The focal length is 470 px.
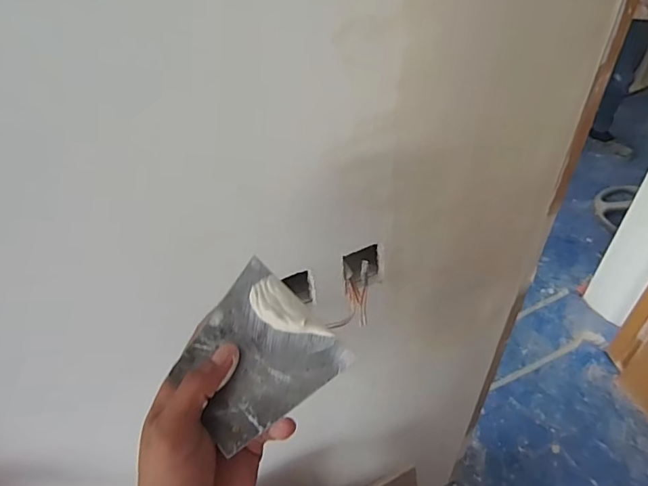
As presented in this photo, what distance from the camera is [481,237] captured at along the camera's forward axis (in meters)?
0.719

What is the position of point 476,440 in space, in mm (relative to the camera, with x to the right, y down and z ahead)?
(553, 715, 1680)

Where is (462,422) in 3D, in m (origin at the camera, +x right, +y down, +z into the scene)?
(0.365, 0.472, 1.225)

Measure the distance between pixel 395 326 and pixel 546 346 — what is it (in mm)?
1473

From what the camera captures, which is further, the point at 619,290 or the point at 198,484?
the point at 619,290

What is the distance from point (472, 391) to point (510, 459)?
2.425ft

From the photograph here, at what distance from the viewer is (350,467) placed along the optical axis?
1.025 metres

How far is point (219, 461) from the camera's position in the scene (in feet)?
1.015

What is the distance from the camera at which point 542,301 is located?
213.1 cm

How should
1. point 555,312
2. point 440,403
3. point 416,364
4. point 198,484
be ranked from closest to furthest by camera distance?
point 198,484 → point 416,364 → point 440,403 → point 555,312

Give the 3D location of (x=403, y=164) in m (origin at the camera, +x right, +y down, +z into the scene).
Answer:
(0.091, -0.089, 0.528)

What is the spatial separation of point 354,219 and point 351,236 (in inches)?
0.90

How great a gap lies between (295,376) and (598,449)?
69.70 inches

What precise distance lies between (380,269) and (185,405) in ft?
1.241

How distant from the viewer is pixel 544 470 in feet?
5.196

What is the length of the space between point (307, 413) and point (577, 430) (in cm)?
135.6

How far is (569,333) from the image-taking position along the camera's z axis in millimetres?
1982

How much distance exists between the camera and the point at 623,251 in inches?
72.21

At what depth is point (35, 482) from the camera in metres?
0.594

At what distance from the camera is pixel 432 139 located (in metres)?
0.518

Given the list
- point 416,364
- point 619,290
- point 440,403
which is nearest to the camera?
point 416,364

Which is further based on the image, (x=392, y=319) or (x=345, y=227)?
(x=392, y=319)

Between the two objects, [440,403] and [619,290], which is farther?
[619,290]
